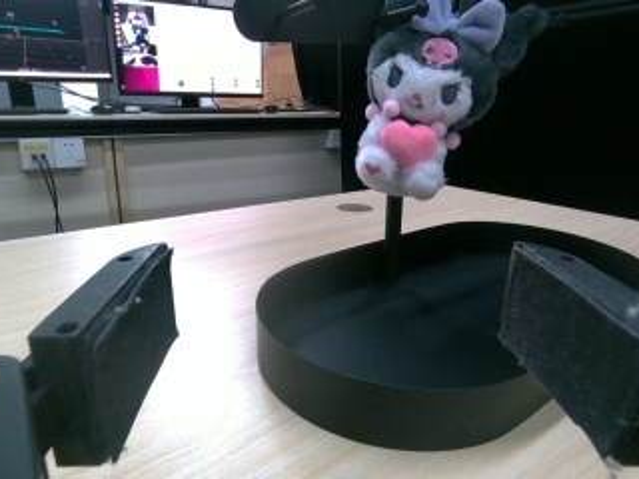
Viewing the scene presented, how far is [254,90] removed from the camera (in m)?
1.840

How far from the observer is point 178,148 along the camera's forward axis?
1434 mm

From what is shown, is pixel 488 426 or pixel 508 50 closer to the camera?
pixel 488 426

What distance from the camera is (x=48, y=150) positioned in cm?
121.2

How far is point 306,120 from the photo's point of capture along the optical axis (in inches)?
61.64

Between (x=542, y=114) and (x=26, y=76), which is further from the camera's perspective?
(x=26, y=76)

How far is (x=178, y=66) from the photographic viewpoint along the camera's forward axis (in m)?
1.664

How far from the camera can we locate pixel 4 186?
1185mm

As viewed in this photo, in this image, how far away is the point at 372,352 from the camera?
24.5 centimetres

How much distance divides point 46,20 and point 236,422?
1.730 metres

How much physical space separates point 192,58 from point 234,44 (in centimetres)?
18.5

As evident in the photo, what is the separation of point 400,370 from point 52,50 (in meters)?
1.718

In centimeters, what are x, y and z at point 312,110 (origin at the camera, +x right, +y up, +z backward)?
(-3.1, 52.4, -176.5)

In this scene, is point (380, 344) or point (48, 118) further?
point (48, 118)

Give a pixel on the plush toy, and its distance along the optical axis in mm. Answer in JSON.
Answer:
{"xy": [424, 100], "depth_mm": 248}

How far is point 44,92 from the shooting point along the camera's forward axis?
1.545 m

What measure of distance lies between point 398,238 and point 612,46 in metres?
0.901

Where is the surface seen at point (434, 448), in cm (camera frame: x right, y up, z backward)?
(4.7, -8.6, -18.1)
